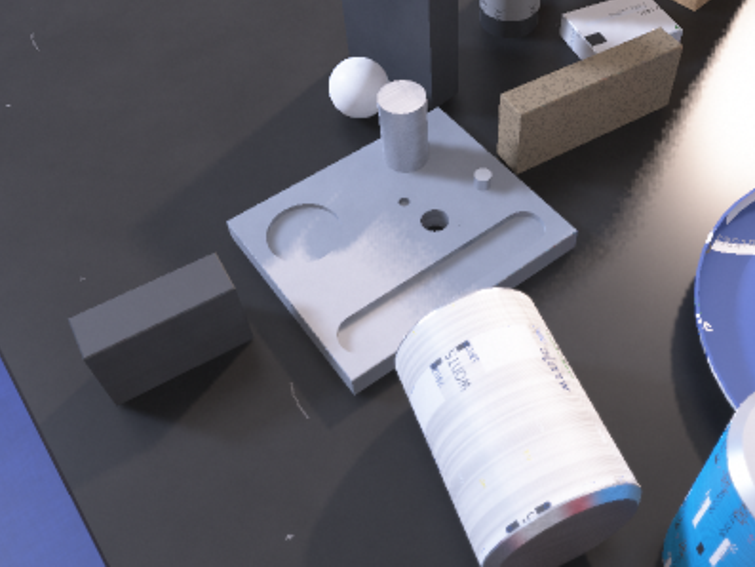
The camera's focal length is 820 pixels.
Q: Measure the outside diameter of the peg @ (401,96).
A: 1 inch
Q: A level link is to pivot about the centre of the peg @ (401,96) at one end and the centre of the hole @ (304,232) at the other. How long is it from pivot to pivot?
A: 3 inches
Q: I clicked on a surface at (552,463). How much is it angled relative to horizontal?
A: 1°
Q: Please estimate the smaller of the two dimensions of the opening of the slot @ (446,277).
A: 1 inch
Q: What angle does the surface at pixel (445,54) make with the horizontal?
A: 90°
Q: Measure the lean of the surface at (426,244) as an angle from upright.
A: 90°
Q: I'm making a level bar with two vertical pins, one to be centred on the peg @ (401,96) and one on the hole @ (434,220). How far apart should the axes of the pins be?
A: 2 inches
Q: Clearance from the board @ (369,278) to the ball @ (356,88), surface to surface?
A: 1 inch
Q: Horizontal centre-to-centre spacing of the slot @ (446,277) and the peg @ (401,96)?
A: 4 inches
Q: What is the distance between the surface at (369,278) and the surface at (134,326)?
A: 5 inches
